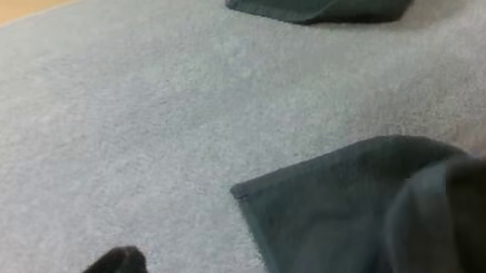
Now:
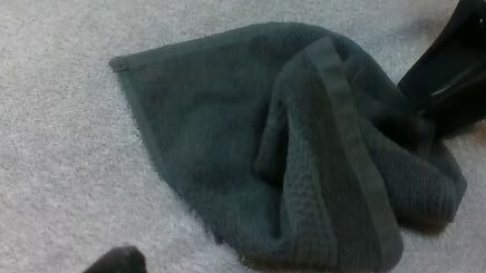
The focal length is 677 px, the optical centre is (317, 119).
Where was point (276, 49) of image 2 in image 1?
[384, 163]
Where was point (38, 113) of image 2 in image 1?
[170, 243]
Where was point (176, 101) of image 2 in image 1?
[293, 222]
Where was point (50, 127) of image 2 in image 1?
[181, 256]
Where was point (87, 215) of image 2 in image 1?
out of view
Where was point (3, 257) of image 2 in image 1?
out of view
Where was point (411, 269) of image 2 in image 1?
out of view
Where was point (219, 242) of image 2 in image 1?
out of view
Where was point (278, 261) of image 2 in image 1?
out of view
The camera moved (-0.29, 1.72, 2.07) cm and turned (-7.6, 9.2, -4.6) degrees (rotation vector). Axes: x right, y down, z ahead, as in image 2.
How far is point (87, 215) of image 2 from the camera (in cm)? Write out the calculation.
Same point in image 1: out of view, so can't triangulate
Depth by eye ≈ 41.0 cm
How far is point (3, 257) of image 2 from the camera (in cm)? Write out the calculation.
Same point in image 1: out of view, so can't triangulate
Depth by eye ≈ 38.4 cm
